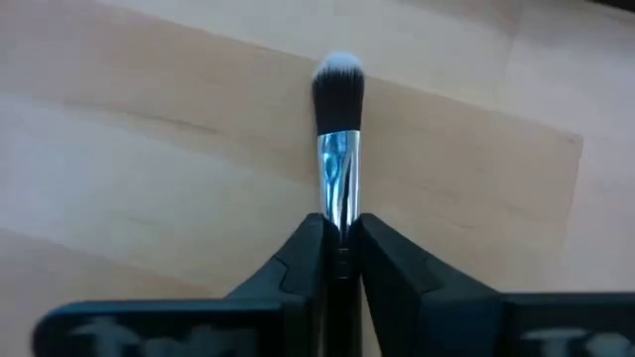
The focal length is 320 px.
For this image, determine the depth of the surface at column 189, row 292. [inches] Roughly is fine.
The distance between the lens and the surface at column 189, row 292 is 4 inches.

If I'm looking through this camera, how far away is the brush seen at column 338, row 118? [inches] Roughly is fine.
Seen from the camera, the brush seen at column 338, row 118 lies at a depth of 4 inches.

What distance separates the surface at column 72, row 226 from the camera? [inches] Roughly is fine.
Along the camera's viewing axis, the surface at column 72, row 226 is 4 inches out.

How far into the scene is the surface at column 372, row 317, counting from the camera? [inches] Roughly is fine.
The distance from the camera to the surface at column 372, row 317 comes out to 4 inches.

